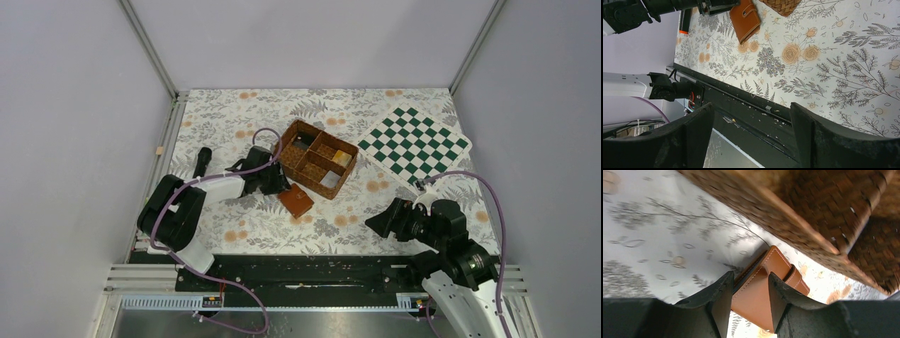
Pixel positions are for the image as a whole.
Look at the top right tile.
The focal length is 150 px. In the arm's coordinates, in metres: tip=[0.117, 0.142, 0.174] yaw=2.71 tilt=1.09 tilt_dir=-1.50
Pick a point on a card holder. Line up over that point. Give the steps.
Card holder: at (744, 17)
Going straight down, the gripper lands at: (817, 96)
Error right in the picture ≈ -0.167 m
Error up in the picture ≈ 0.192 m
Picture right, in the arm's axes = (cos(yaw), sin(yaw)) = (cos(2.71), sin(2.71)) = (-0.908, 0.418)
Picture up, in the arm's axes = (-sin(yaw), cos(yaw)) = (-0.418, -0.908)
Move = error right × picture right + error up × picture up = -0.167 × (-0.908, 0.418) + 0.192 × (-0.418, -0.908) = (0.071, -0.244) m
New position = tip + move = (0.117, 0.142) + (0.071, -0.244) = (0.188, -0.102) m
Length of the move = √(0.071² + (-0.244)²) = 0.254 m
Lined up to begin with (within 0.02 m)? 0.254 ≥ 0.02, so no
